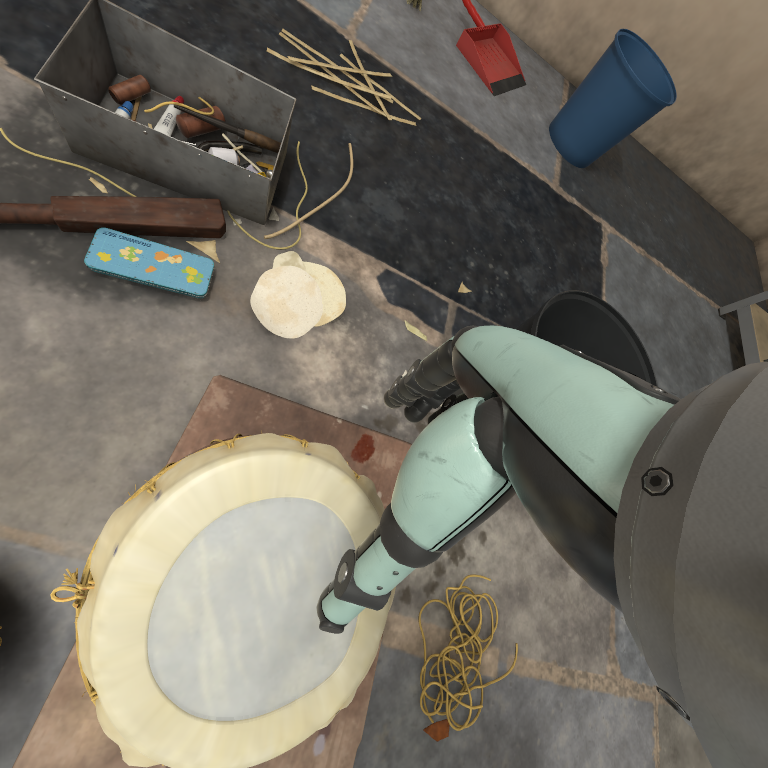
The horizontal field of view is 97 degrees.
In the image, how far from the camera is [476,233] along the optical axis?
969mm

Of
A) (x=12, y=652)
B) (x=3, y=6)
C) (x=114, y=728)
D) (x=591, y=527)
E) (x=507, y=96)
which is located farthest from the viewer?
(x=507, y=96)

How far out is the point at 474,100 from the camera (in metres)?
1.140

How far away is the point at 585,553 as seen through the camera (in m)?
0.059

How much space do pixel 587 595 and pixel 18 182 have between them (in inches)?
53.77

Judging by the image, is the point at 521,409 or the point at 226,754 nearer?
the point at 521,409

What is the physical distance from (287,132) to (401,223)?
31.5 cm

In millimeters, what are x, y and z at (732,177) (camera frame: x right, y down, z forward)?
(1655, -981, 1620)

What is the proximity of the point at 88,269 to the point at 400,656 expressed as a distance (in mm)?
843

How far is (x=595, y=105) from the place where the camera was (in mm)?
1121

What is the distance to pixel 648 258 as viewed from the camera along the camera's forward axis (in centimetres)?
133.5

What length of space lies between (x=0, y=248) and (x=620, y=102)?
5.239 ft

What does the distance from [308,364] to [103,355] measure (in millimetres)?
323

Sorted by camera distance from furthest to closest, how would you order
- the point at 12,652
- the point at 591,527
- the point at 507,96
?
the point at 507,96 → the point at 12,652 → the point at 591,527

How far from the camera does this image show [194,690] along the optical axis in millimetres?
238

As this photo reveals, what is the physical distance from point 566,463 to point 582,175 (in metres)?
1.644

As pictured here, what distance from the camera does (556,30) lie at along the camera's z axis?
1.340 meters

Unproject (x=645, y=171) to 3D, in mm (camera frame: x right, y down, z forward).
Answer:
(1178, -957, 1537)

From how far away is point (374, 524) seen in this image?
31.7 centimetres

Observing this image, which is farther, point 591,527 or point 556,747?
point 556,747

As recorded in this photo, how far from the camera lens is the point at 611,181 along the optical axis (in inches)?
54.34

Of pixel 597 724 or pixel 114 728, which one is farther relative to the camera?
pixel 597 724

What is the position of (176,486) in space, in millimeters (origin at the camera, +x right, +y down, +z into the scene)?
(-161, 79, 264)
